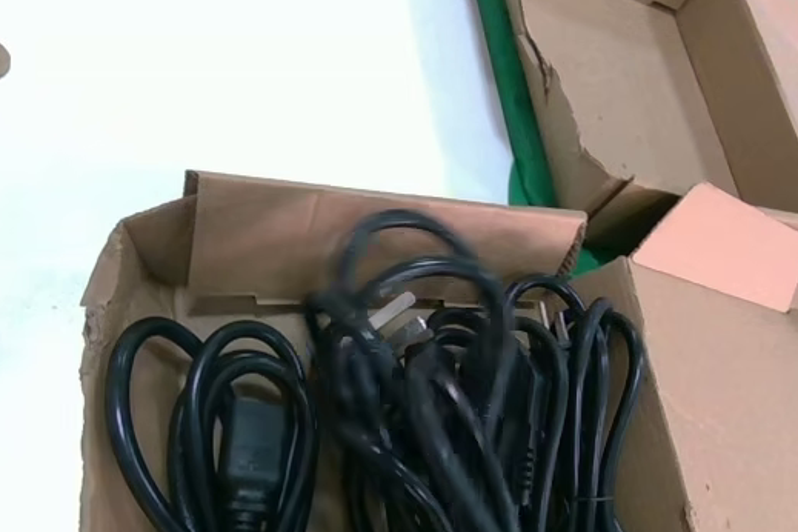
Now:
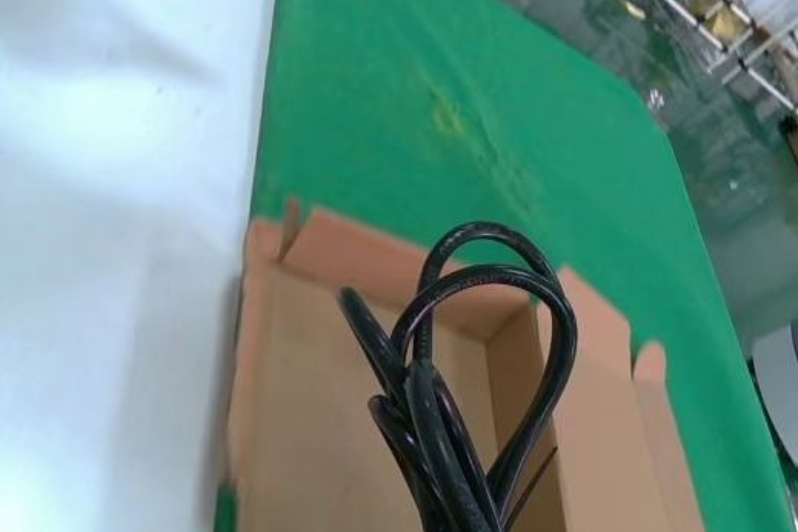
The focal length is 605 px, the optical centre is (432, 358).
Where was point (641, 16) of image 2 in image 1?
out of view
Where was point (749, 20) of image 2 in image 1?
out of view
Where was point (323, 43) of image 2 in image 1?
out of view
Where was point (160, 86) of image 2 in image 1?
out of view
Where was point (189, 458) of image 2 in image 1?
[477, 87]
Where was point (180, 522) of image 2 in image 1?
[485, 132]
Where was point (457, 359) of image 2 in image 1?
[655, 26]
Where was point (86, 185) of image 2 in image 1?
out of view
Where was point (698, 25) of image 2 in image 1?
out of view
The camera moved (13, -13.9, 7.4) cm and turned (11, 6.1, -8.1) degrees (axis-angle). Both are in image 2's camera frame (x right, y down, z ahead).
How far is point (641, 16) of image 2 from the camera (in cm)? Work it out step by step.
Match in image 1: out of view, so can't triangulate
Depth by eye ≈ 382.6 cm
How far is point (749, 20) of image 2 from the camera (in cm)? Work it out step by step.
Match in image 1: out of view, so can't triangulate
Depth by eye ≈ 375.0 cm
